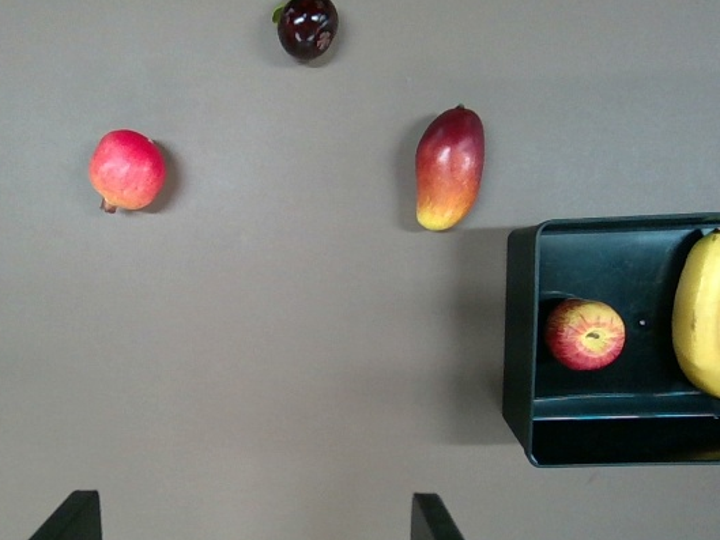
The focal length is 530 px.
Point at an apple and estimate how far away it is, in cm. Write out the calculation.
Pixel: (585, 332)
Opposite edges: (584, 299), (584, 369)
Size in pixels = 369 - 299 = 70 px
Actual size ~ 7.1 cm
Distance = focal length * actual size / size in pixels = 530 * 7.1 / 70 = 53.8 cm
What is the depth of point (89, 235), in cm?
60.6
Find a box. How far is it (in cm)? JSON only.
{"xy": [633, 411], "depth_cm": 61.0}
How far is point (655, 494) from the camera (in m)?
0.63
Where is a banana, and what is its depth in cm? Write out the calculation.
Pixel: (697, 295)
Opposite edges: (696, 242), (696, 385)
Size in pixels = 385 - 242 = 143 px
Actual size ~ 15.4 cm
Distance = focal length * actual size / size in pixels = 530 * 15.4 / 143 = 57.1 cm
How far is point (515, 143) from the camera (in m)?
0.56
